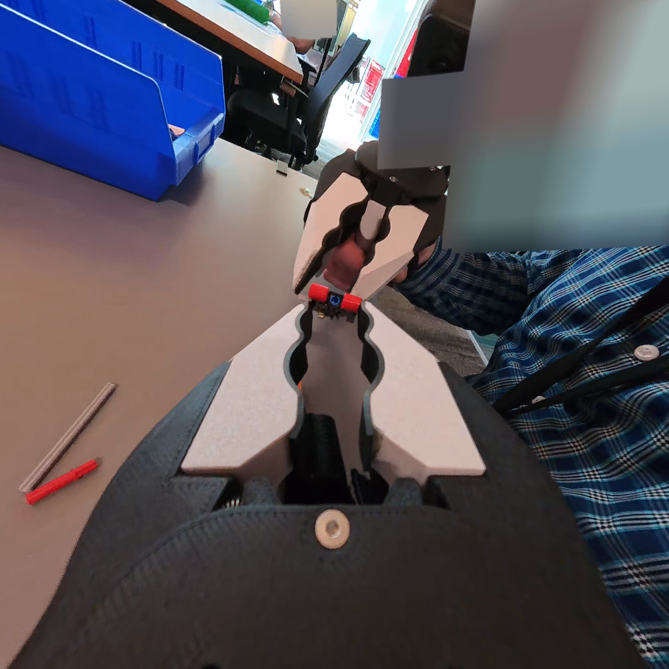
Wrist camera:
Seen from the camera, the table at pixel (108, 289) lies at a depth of 19.9 cm.
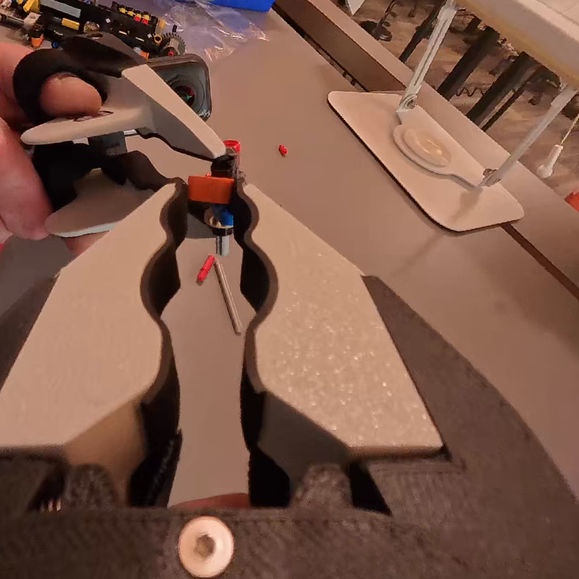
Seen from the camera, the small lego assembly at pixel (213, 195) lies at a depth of 14.1 cm.
